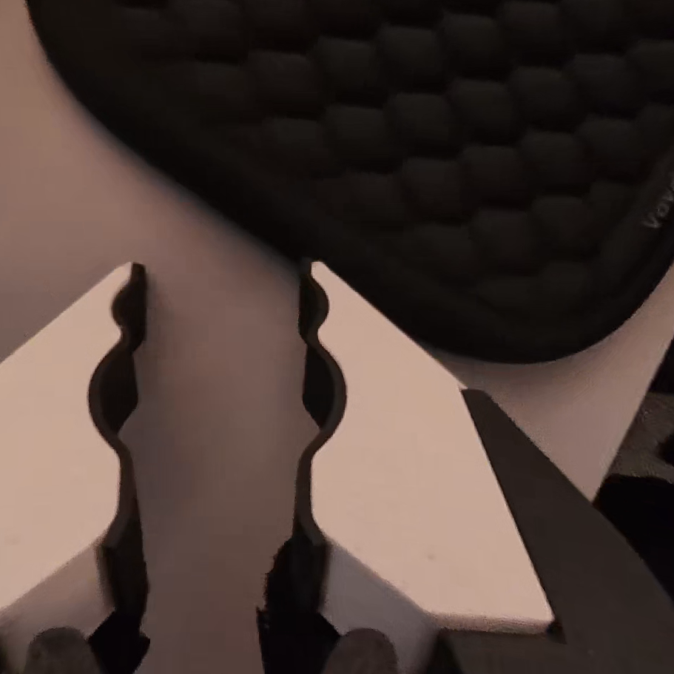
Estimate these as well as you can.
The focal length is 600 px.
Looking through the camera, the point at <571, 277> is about 16.4 cm away.
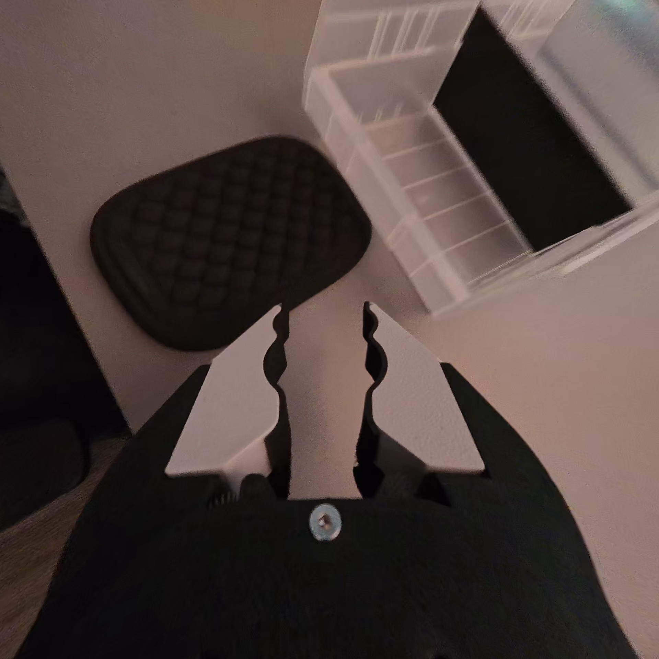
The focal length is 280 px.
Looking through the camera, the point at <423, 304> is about 22.6 cm away.
